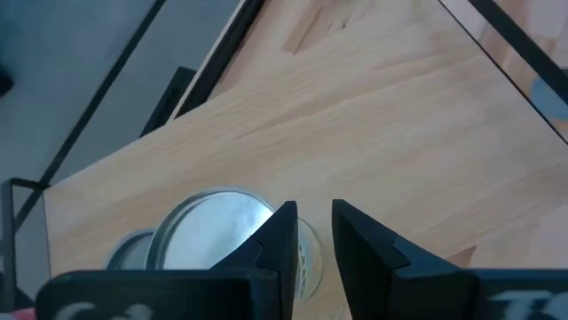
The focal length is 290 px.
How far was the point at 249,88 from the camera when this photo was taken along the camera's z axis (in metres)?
0.26

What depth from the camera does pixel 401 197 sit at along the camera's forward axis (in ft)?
0.66

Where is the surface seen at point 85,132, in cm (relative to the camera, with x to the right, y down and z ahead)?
(-125.7, -19.3, 178.1)

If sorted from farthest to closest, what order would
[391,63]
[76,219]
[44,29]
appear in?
[44,29]
[76,219]
[391,63]

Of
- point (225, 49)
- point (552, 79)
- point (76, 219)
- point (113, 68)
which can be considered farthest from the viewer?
point (113, 68)

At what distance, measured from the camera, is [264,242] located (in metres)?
0.07

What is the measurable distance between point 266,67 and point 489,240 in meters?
0.36

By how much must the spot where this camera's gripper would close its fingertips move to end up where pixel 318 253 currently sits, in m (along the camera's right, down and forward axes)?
(0.012, 0.045, 0.094)

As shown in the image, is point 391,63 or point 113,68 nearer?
point 391,63

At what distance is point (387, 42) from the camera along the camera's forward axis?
0.786ft

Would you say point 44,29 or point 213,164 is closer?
point 213,164

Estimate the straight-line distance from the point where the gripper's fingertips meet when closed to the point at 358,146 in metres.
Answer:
0.12

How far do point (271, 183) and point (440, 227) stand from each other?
0.406 feet

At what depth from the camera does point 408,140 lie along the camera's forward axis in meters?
0.21

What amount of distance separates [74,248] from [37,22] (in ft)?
9.32

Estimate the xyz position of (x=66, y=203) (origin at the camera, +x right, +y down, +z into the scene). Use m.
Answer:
(-0.211, 0.038, 0.273)

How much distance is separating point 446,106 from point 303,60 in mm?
123

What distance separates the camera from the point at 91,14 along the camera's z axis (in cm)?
209.3

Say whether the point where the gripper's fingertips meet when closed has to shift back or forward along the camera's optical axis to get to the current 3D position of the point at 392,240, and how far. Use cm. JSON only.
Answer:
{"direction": "back", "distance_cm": 3.8}

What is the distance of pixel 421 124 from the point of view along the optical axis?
212 millimetres

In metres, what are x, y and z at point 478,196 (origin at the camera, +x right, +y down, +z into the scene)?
(0.127, 0.022, 0.189)

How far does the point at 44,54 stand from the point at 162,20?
97.1 centimetres

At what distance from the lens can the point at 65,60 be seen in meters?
2.01

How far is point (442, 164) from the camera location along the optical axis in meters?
0.20

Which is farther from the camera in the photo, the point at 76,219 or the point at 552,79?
the point at 76,219

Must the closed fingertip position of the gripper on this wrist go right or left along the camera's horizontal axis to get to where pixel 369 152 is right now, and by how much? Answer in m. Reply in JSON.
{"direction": "right", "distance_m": 0.052}

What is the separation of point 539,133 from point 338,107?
13.7 centimetres
